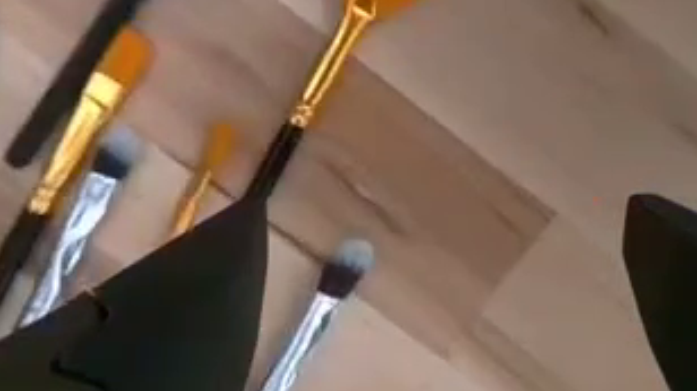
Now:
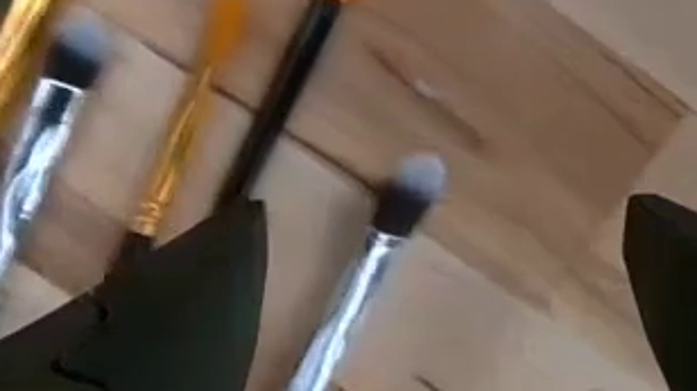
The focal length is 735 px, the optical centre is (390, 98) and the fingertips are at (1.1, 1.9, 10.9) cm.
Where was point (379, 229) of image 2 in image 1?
[324, 292]
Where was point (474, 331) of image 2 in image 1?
[393, 371]
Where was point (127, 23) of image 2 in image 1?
[153, 136]
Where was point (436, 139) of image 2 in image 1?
[368, 229]
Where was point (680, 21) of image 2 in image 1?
[549, 150]
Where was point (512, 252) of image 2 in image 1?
[423, 313]
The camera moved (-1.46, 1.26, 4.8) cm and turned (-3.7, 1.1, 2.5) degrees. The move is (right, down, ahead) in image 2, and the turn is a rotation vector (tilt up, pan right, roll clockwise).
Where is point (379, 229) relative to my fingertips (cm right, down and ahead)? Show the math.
In image 1: (324, 292)
Lens distortion: small
With the camera's turn undone = (324, 292) rotated by (3.7, -1.1, -2.5) degrees = (318, 245)
Parallax in x = 318 - 379 = -61 px
Pixels from centre = 318 - 390 = -72 px
Depth = (focal length * move right - pixels from centre * move ahead) / parallax = (735 * (-1.46) - (-72) * 4.8) / (-61) = (-1073.1 - (-345.6)) / (-61) = -727.5 / (-61) = 11.9 cm
Right of the camera = (x - centre x) * depth / focal length = (379 - 390) * 11.9 / 735 = -0.2 cm
Down from the camera = (y - centre y) * depth / focal length = (229 - 98) * 11.9 / 735 = 2.1 cm
From the fingertips = (right, down, depth) - fingertips = (-0.2, 2.1, 11.9) - (1.1, 1.9, 10.9) = (-1.3, 0.2, 1.0) cm
If I closed now, would that point be between the fingertips? maybe
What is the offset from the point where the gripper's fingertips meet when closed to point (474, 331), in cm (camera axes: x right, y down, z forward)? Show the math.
In image 1: (393, 371)
Lens distortion: small
With the camera's turn undone = (393, 371) rotated by (3.7, -1.1, -2.5) degrees = (390, 318)
Parallax in x = 390 - 474 = -84 px
Pixels from centre = 390 - 390 = 0 px
Depth = (focal length * move right - pixels from centre * move ahead) / parallax = (735 * (-1.46) - 0 * 4.8) / (-84) = (-1073.1 - 0) / (-84) = -1073.1 / (-84) = 12.8 cm
Right of the camera = (x - centre x) * depth / focal length = (474 - 390) * 12.8 / 735 = 1.5 cm
Down from the camera = (y - centre y) * depth / focal length = (331 - 98) * 12.8 / 735 = 4.1 cm
From the fingertips = (right, down, depth) - fingertips = (1.5, 4.1, 12.8) - (1.1, 1.9, 10.9) = (0.4, 2.2, 1.9) cm
If I closed now, would that point be between the fingertips? no
